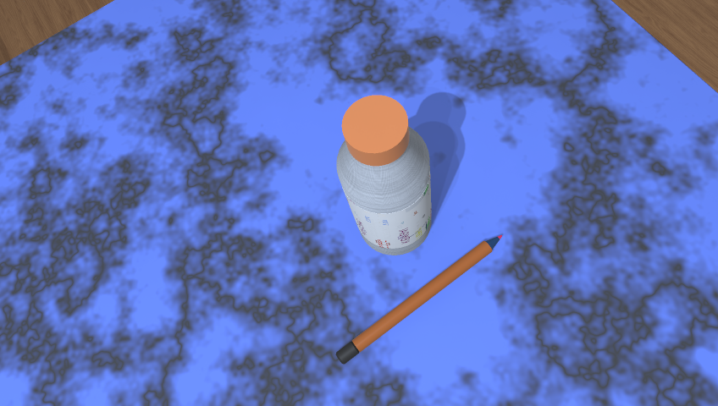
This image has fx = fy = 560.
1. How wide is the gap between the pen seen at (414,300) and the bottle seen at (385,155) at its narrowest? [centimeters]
2.3
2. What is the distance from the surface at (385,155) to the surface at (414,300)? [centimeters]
12.1
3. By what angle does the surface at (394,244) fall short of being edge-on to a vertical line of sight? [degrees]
0
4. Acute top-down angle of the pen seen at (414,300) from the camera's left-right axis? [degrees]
36
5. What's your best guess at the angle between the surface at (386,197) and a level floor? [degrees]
66
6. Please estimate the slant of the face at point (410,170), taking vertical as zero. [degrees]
24
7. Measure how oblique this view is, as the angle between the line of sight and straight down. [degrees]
23
